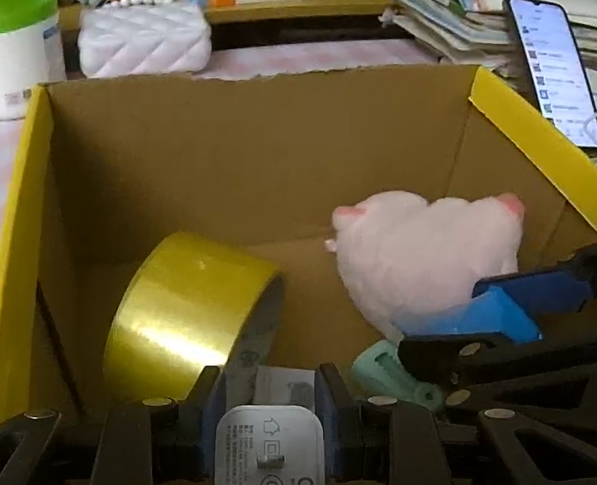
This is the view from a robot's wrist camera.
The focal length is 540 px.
camera depth of the green-lidded tub at pixel 10,54 ... 37.6 cm.
the yellow tape roll at pixel 187,310 depth value ... 17.6 cm.
farther from lens, the white purse at pixel 143,39 or the white charger plug at pixel 270,465 ... The white purse.
distance from camera to the pink plush pig at pixel 425,248 ... 23.8 cm.
estimated 3D distance, point 135,436 to the pink plush pig at pixel 425,248 ... 17.8 cm.
3D dist the yellow tape roll at pixel 187,310 to the green-lidded tub at pixel 10,54 ... 33.1 cm.
lens-to-point 366,372 distance ... 24.2 cm.
